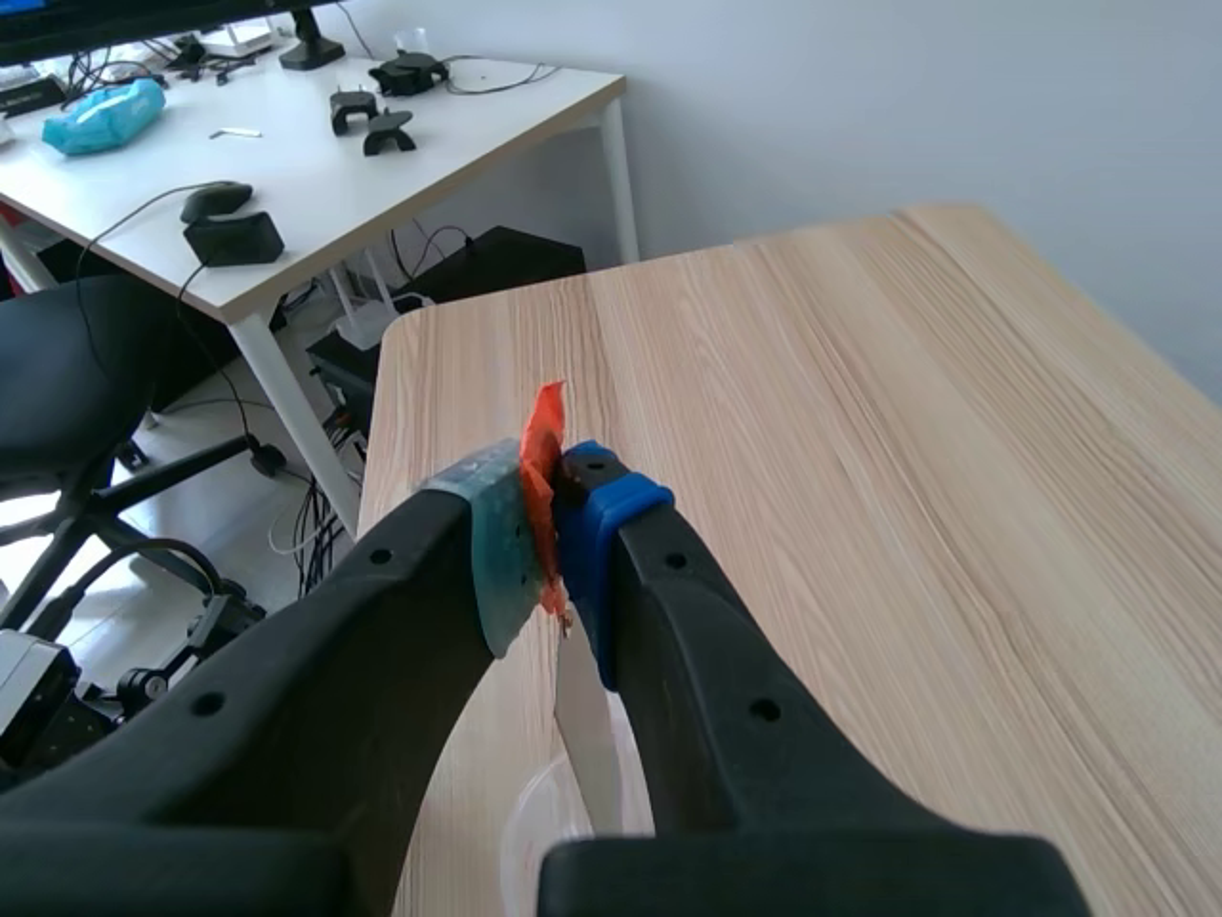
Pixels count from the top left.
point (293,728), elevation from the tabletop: 32.9 cm
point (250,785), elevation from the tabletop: 33.1 cm
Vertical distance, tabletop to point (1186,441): 0.0 cm
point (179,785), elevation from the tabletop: 33.7 cm
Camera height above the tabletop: 38.9 cm
